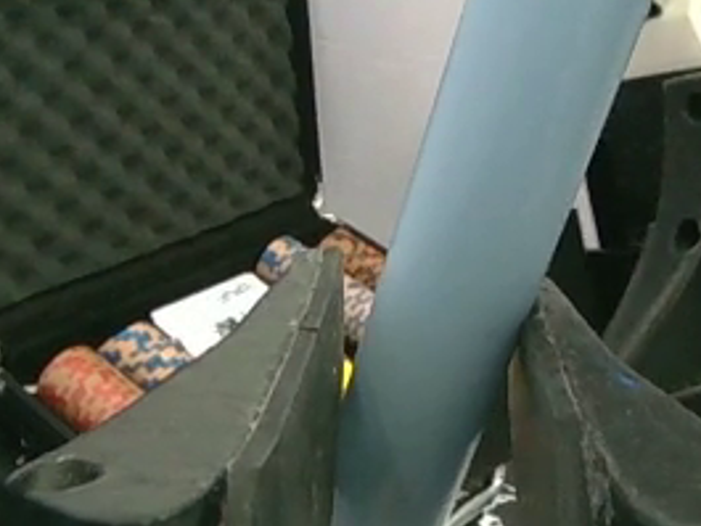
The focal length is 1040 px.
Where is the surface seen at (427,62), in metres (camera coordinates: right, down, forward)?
(0.058, -0.150, 0.763)

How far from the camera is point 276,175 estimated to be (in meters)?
0.771

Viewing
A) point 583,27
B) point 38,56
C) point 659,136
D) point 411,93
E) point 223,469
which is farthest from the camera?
point 411,93

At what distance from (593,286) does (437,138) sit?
207 mm

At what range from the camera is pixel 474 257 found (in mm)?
120

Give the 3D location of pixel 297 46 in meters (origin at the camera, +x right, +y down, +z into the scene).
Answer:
(-0.038, -0.160, 0.758)

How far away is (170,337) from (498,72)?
0.537 m

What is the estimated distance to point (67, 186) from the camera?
63.0 centimetres

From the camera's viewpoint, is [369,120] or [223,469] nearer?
[223,469]

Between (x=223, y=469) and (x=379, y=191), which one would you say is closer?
(x=223, y=469)

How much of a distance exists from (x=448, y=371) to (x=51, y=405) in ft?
1.575

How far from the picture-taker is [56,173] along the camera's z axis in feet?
2.045

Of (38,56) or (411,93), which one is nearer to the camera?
(38,56)

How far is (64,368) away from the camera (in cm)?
57.6

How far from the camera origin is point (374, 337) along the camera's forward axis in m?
0.132

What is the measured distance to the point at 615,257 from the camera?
31.2cm

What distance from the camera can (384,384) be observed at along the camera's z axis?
0.427ft

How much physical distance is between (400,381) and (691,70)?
7.05 inches

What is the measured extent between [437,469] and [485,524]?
0.500 meters

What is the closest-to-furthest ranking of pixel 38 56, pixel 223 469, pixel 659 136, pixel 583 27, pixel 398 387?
pixel 223 469
pixel 583 27
pixel 398 387
pixel 659 136
pixel 38 56

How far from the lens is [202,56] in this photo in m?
0.695

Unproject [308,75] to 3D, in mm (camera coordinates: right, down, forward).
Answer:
(-31, -140, 767)

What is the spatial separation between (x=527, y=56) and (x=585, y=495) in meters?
0.052
